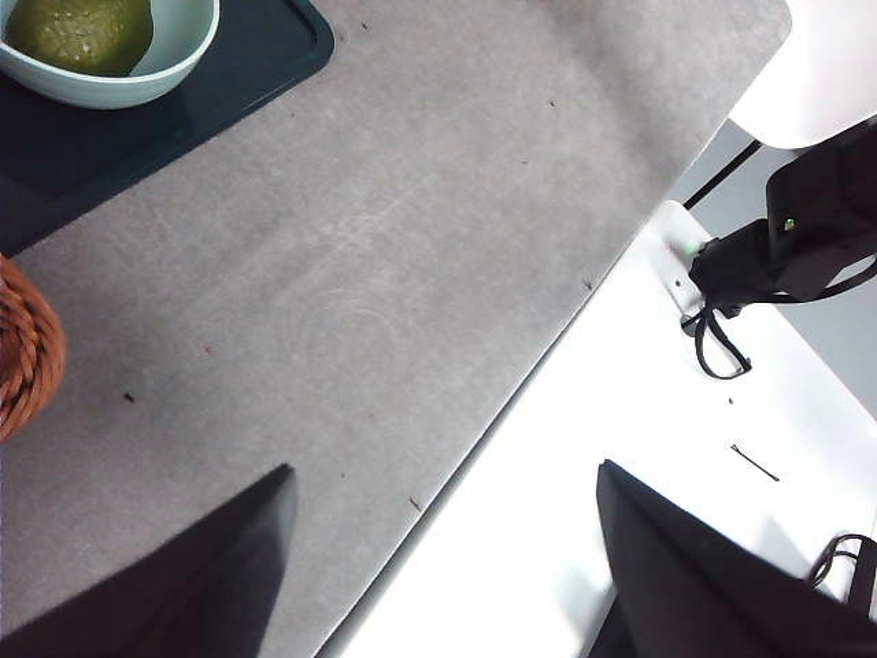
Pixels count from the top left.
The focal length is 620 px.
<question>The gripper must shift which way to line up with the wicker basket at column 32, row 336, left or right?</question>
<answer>Left.</answer>
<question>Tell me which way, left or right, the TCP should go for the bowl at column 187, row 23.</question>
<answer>Left.</answer>
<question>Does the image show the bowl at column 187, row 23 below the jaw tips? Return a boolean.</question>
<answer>False.</answer>
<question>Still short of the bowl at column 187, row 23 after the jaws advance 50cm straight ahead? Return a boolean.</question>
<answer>False</answer>
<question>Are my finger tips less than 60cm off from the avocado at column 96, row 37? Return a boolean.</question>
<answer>True</answer>
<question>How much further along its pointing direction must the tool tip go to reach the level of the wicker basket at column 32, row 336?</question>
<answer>11.5cm.</answer>
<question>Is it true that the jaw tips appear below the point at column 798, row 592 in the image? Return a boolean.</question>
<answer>False.</answer>
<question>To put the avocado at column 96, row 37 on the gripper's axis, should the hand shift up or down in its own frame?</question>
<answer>Up.</answer>
